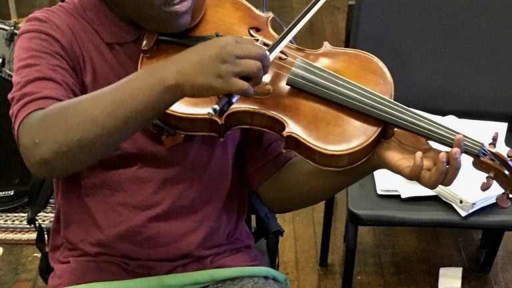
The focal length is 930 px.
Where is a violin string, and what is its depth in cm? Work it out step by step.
Location: (394, 107)
Edges: (258, 43), (492, 157)
Size in the image = √((492 - 258)² + (157 - 43)²) = 260 px
Actual size ≈ 32.5 cm
Distance from the camera = focal length · actual size / size in the image = 930 · 32.5 / 260 = 116.2 cm
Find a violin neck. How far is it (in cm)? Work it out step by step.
Location: (373, 105)
Edges: (292, 70), (481, 151)
Size in the image = √((481 - 292)² + (151 - 70)²) = 206 px
Actual size ≈ 25.6 cm
Distance from the camera = focal length · actual size / size in the image = 930 · 25.6 / 206 = 115.6 cm
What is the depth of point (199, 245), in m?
1.22
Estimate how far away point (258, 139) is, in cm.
128.9
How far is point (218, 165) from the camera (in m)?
1.24
